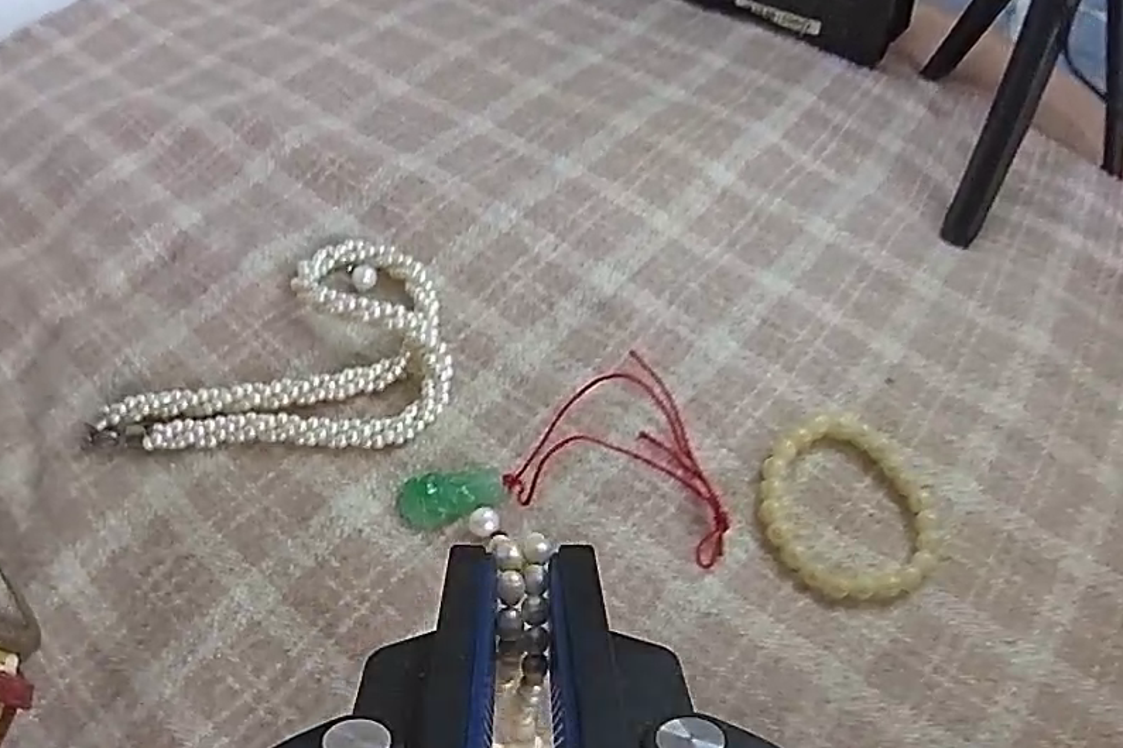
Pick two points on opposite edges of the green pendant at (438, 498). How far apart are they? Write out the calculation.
Actual size ≈ 3.0 cm
Endpoints: (397, 509), (500, 483)
Size in pixels = sqrt((500 - 397)^2 + (509 - 483)^2) = 106 px
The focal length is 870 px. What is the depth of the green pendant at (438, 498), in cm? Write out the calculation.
Distance = focal length * actual size / size in pixels = 870 * 3.0 / 106 = 24.6 cm
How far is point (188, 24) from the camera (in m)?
0.423
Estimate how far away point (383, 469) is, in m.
0.253
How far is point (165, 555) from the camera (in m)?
0.232
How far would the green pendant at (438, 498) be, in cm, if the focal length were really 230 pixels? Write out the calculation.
Distance = focal length * actual size / size in pixels = 230 * 3.0 / 106 = 6.5 cm
